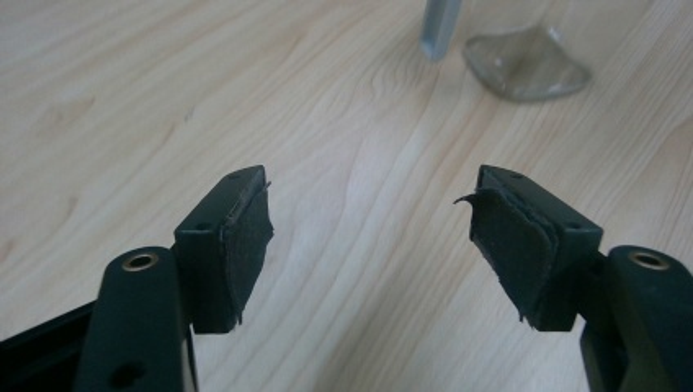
Question: How far is point column 214, row 373 from where the picture was taken?
Answer: 14.0 cm.

Question: Could you work out the distance between point column 259, row 30 and point column 102, row 102?
Answer: 11.6 cm.

Question: Tell me whether point column 102, row 102 is closer to the camera than point column 121, row 175.
Answer: No.

Question: depth of point column 491, row 281
Answer: 15.7 cm.

Question: Please compute the straight-line distance between point column 66, row 167 and point column 491, row 281.
Answer: 23.0 cm.

Question: Depth-wise, which is further back, point column 556, row 79 or point column 259, row 30?
Answer: Point column 259, row 30.

Question: Point column 66, row 167 is how far from the camera?
Answer: 19.6 cm.

Question: How far does point column 214, row 373 sit from point column 556, row 79?
Answer: 24.9 cm.

